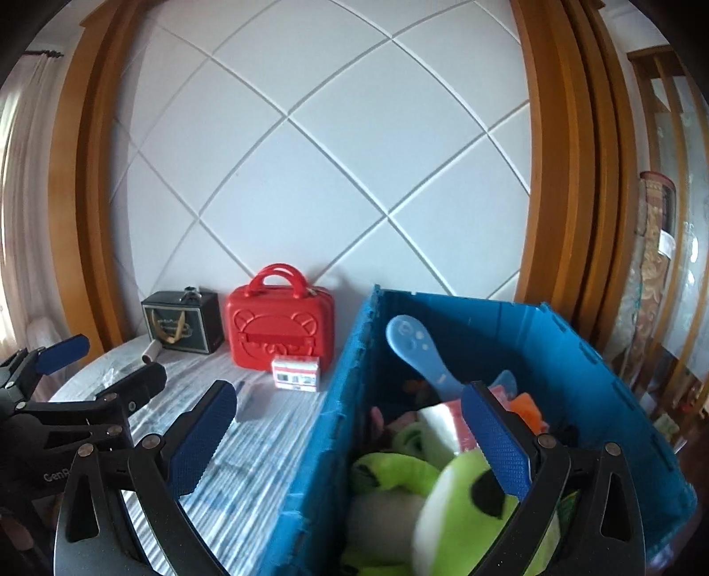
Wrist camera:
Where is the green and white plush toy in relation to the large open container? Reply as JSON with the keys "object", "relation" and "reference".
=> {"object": "green and white plush toy", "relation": "in", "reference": "large open container"}
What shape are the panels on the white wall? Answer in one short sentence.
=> The wall panels are diamond-shaped.
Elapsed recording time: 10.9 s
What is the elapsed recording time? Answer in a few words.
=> 10.9 s
What's the camera depth reading for the surface at <546, 292>?
=> About 25.6 inches.
Order the surface at <357, 243> and the blue crate seen at <576, 355> by distance to the camera: which is closest?
=> The blue crate seen at <576, 355>.
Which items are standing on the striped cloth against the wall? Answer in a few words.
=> dark box, red case, small white-and-red box
